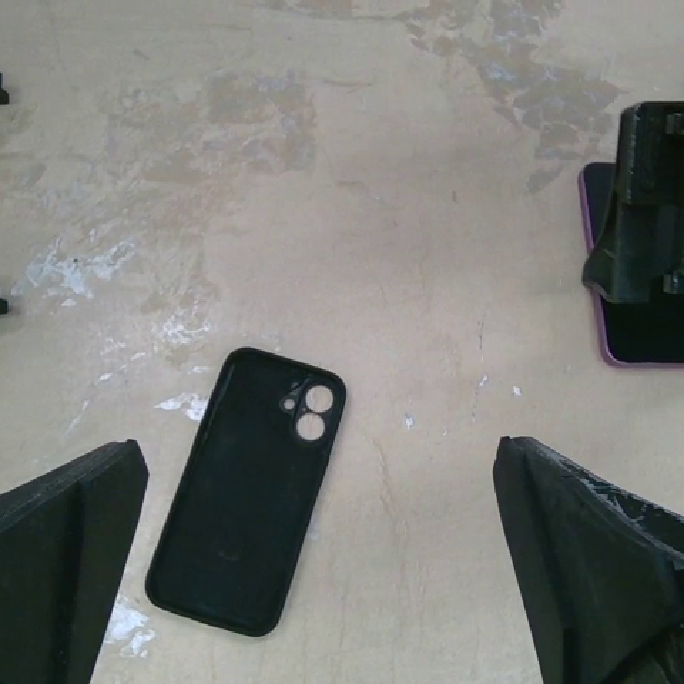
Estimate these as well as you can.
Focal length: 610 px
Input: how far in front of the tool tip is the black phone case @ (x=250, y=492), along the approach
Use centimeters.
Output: approximately 9.3 centimeters
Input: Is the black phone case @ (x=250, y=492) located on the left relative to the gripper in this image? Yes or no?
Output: yes
